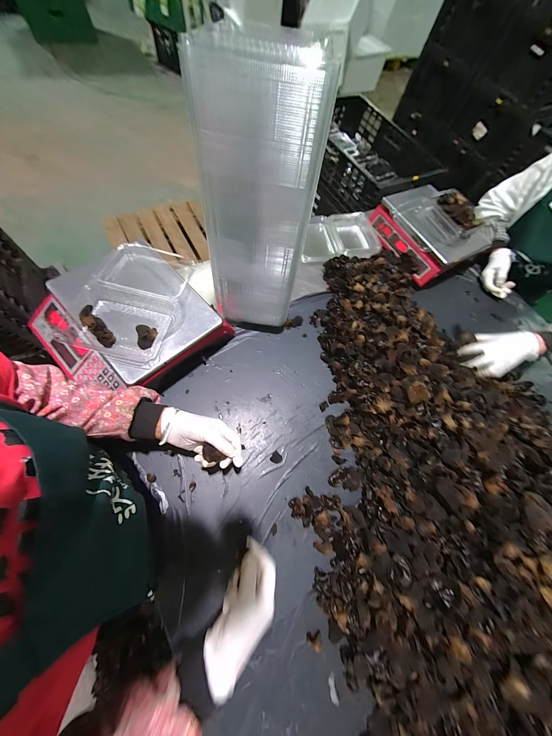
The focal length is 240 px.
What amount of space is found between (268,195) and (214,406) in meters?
0.414

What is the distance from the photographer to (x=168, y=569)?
0.419 m

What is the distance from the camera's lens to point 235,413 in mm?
541

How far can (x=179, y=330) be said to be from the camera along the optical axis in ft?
1.602

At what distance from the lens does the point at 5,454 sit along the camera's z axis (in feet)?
0.645

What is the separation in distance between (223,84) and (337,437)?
59.4 centimetres

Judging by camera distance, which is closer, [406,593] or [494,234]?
[406,593]

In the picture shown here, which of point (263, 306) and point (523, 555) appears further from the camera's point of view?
point (263, 306)

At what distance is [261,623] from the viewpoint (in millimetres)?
309

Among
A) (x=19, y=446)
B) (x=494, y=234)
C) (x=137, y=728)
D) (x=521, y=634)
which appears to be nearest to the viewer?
(x=19, y=446)

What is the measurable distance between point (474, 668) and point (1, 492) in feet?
2.060

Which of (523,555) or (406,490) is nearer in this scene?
(523,555)

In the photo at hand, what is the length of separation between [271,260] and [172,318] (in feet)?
0.771

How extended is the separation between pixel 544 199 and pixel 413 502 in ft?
2.970

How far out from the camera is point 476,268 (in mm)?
803

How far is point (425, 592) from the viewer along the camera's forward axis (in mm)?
395

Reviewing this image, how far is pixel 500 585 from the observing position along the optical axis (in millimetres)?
351

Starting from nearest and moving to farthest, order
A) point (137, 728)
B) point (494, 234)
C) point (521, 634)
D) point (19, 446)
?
point (19, 446)
point (137, 728)
point (521, 634)
point (494, 234)

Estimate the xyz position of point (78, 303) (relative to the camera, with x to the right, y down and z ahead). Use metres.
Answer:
(-0.396, -0.130, 0.476)

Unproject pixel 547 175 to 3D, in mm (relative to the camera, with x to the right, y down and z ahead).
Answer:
(748, -529, 653)

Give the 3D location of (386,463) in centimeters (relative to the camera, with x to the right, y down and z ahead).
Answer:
(22.5, 19.3, 48.3)

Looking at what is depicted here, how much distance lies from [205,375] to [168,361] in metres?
0.115

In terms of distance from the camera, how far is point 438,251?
25.91 inches
